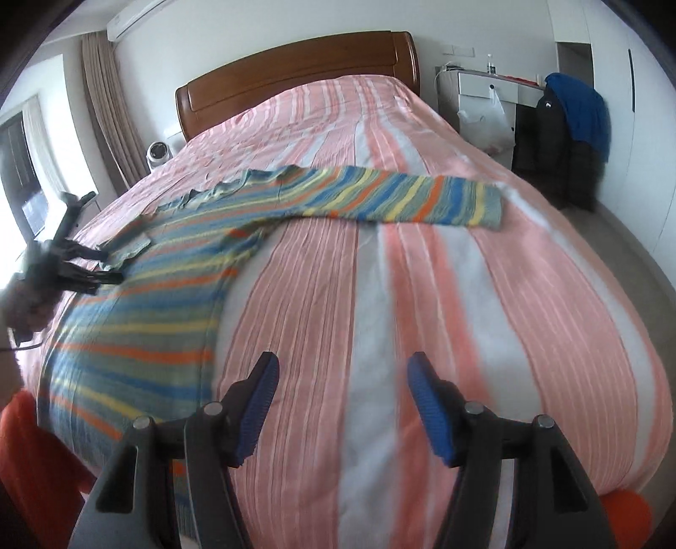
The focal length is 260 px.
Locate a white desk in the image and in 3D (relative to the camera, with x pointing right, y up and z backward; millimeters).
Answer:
(485, 88), at (820, 1118, -981)

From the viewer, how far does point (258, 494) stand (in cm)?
9.6

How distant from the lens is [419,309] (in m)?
0.172

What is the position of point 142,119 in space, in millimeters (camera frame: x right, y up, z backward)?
(-1785, 1526, -1501)

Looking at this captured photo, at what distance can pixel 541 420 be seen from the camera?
58mm

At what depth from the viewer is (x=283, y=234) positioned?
0.269m

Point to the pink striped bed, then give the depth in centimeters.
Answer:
[380,275], 20.1 centimeters

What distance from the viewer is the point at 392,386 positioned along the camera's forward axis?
136 mm

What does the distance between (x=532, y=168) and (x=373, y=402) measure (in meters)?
1.827

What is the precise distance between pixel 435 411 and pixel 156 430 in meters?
0.093

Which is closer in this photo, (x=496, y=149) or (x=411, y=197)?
(x=411, y=197)

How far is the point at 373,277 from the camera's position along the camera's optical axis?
7.89 inches

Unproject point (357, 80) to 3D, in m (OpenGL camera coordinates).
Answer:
(0.101, 1.170, -1.141)

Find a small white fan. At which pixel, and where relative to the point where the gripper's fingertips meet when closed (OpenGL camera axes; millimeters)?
[158,153], offset (-1546, 1178, -1504)

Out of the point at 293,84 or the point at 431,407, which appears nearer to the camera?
the point at 431,407

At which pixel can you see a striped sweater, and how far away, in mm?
[140, 304], 215 mm

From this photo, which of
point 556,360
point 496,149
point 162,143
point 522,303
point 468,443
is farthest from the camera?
point 162,143

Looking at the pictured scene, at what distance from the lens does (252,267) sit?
0.764 feet

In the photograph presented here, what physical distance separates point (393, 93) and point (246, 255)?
4.495 feet

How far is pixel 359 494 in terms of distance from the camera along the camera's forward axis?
9.4cm

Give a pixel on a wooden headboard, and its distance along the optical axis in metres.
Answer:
(295, 71), 1.265 metres

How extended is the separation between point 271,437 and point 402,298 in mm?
124
